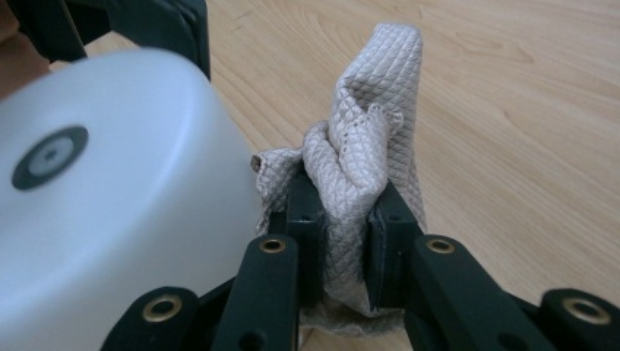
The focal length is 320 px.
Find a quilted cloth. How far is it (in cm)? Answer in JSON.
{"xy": [356, 151], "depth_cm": 8.2}
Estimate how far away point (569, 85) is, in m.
0.195
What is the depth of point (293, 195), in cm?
8.4
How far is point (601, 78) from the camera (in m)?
0.193
